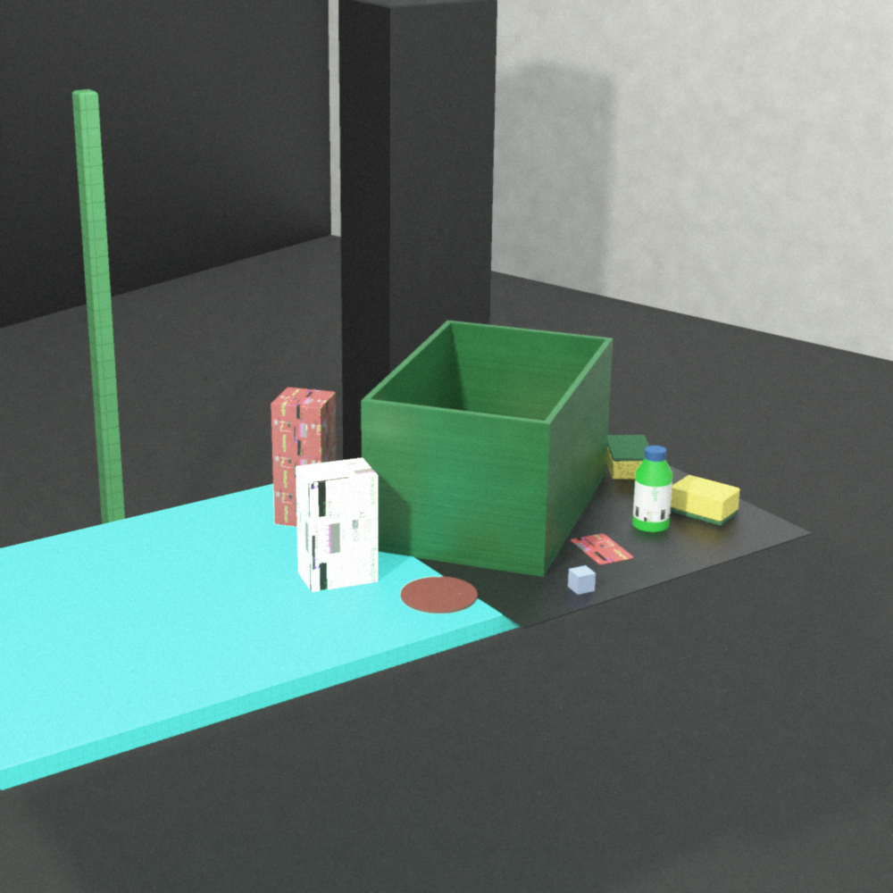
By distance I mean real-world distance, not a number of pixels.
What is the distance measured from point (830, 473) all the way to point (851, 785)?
5.126 ft

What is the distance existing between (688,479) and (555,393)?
245mm

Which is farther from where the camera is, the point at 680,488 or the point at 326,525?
the point at 680,488

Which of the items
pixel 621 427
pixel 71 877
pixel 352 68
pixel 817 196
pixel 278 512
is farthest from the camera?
pixel 817 196

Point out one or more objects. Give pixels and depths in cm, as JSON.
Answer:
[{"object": "cube", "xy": [581, 580], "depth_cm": 219.2}, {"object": "sponge", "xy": [625, 454], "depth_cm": 256.0}]

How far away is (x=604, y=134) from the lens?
234.01 inches

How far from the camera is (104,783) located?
3131 millimetres

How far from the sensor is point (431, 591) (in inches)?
86.27

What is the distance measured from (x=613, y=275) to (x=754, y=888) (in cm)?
351.5

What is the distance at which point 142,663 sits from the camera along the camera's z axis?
201.3cm

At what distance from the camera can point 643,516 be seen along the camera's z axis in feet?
7.81

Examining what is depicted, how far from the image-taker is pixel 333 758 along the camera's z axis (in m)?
3.22

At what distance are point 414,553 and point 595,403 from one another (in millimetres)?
362

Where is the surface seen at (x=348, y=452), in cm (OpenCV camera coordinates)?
(-26.0, 1.5, 444.2)

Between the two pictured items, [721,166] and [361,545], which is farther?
[721,166]

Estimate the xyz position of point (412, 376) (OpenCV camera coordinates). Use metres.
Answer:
(-0.050, -0.101, 2.408)

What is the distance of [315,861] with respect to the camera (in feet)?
9.56

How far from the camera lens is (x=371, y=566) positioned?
221.5 centimetres
